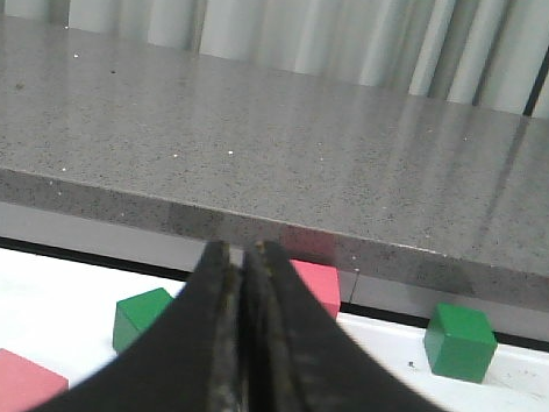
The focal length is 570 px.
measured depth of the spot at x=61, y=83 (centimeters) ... 83
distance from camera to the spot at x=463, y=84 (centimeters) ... 116
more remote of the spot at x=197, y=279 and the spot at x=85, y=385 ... spot at x=197, y=279
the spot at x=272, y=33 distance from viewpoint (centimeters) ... 114
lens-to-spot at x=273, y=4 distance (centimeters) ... 112
